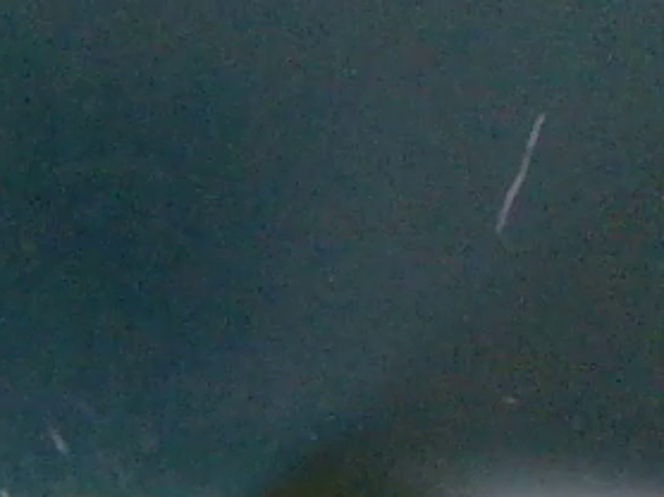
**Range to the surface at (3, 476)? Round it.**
2 inches.

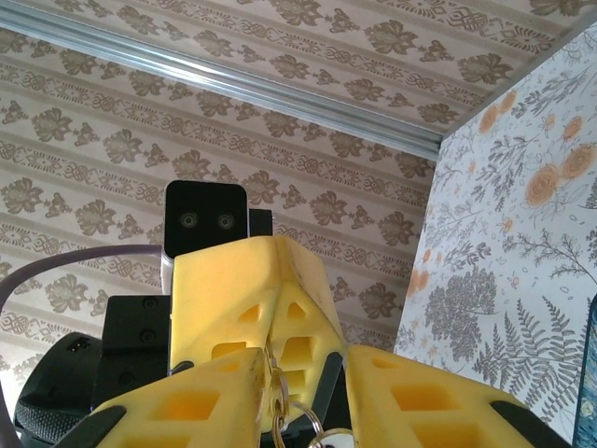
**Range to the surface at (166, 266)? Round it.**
7 inches.

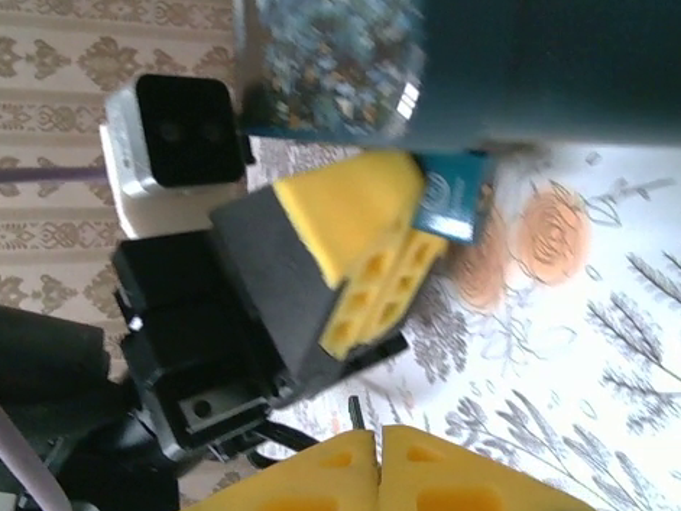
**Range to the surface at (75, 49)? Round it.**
28 inches.

